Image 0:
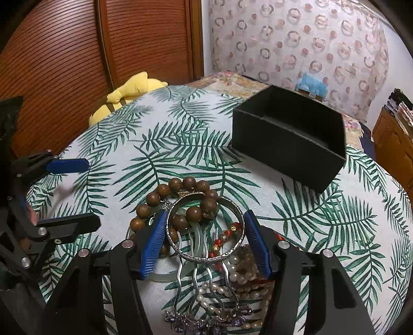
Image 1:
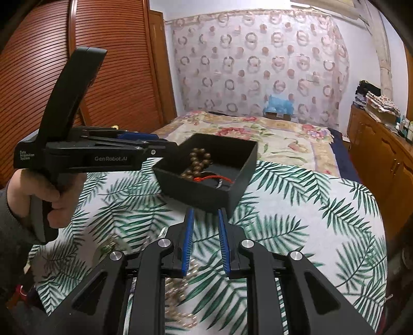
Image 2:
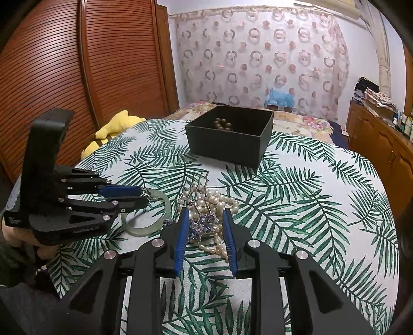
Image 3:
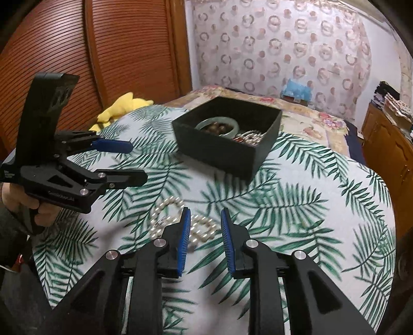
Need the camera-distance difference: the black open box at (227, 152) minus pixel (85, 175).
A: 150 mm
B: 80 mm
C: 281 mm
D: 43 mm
B
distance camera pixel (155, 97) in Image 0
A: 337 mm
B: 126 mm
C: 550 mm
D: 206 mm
A
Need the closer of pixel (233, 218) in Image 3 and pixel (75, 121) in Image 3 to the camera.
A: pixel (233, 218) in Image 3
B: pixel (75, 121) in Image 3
A
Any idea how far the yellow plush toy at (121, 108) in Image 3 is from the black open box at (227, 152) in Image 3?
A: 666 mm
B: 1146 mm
A
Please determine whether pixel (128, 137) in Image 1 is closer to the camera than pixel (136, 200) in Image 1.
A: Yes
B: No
A
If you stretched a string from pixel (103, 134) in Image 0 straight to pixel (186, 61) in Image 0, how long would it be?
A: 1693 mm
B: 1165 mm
B
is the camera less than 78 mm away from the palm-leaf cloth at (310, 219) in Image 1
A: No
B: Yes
A
